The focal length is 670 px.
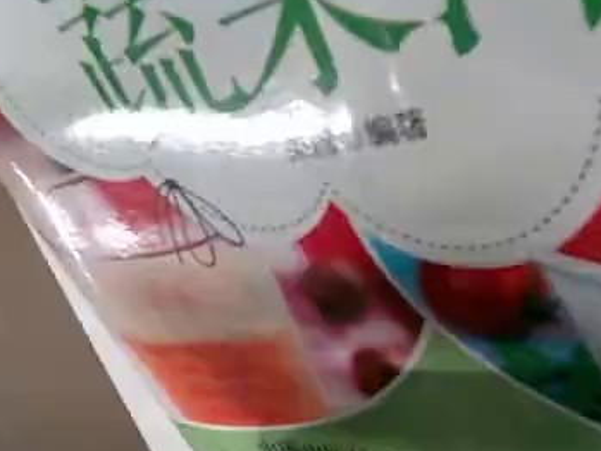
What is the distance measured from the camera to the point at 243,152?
0.107 metres

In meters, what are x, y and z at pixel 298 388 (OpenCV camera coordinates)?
(0.000, 0.033, 0.136)

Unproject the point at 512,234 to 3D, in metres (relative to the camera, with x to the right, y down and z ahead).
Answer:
(0.031, 0.001, 0.095)

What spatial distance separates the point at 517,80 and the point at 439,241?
2.8 centimetres

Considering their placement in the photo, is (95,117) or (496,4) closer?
(496,4)

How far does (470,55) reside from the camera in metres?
0.083

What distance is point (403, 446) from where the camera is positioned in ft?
0.428

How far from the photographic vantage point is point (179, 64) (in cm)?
10.3

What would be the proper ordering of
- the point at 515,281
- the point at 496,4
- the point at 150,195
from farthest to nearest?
1. the point at 150,195
2. the point at 515,281
3. the point at 496,4

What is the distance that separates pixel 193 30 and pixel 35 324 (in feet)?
0.734

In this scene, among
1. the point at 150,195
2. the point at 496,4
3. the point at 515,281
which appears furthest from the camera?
the point at 150,195

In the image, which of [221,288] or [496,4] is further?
[221,288]

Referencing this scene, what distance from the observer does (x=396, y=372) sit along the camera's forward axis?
0.121m

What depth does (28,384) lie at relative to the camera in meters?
0.322

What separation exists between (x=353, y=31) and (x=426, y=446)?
81 mm

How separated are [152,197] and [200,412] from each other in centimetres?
6.0

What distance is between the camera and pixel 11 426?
36.1 centimetres

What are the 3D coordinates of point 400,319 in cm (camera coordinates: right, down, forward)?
(1.7, 1.6, 11.3)

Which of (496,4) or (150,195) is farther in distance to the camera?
(150,195)

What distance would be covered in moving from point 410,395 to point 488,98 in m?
0.060

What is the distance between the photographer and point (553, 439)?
0.369ft

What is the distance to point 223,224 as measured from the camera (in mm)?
118

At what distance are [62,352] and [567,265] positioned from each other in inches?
9.67
